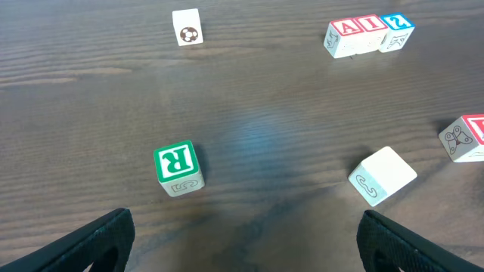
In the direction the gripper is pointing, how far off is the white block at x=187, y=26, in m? 0.238 m
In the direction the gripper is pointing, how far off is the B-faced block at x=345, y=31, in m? 0.224 m
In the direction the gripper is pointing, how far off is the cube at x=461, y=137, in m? 0.114 m
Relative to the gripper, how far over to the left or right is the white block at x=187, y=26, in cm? Left 6.6 cm
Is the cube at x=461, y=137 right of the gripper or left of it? Right
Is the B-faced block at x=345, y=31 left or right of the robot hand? Right
